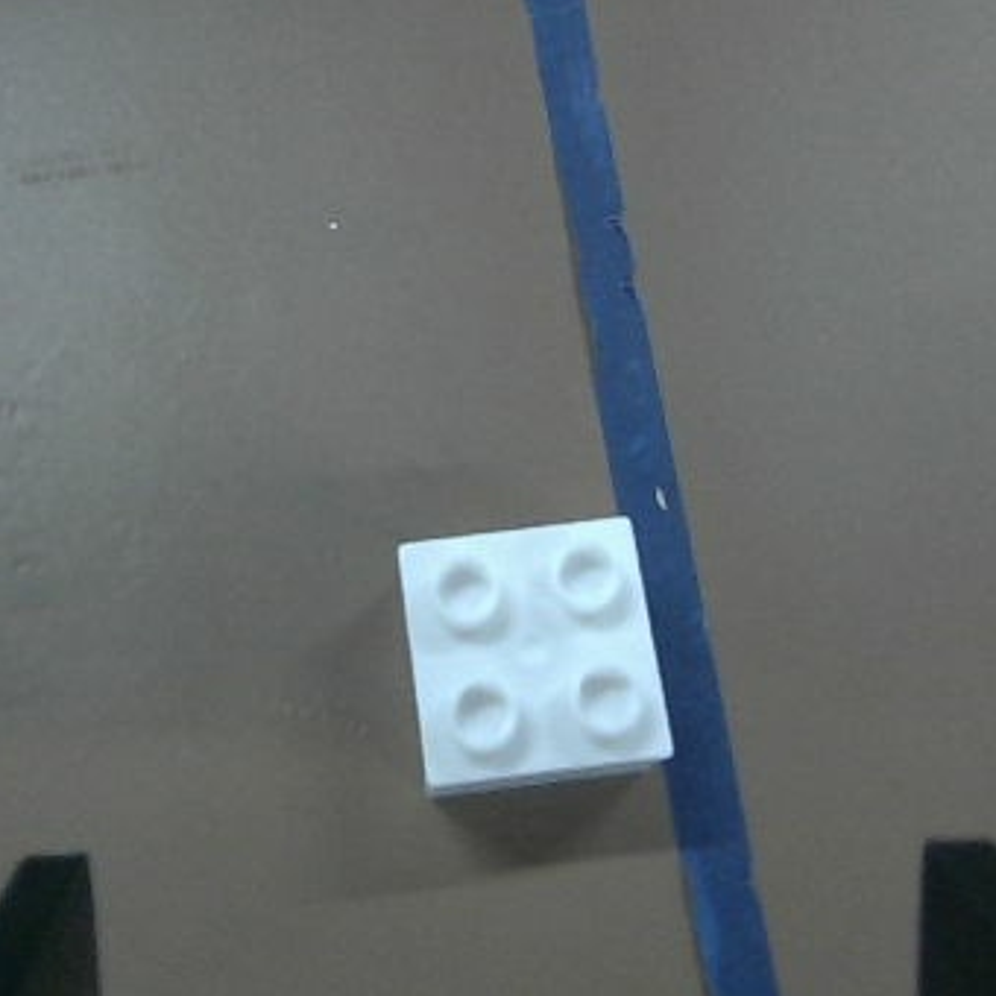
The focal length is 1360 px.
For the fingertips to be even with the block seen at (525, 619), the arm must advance 2.2cm.
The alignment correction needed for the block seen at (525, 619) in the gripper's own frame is 0.5cm to the right and 2.6cm up.
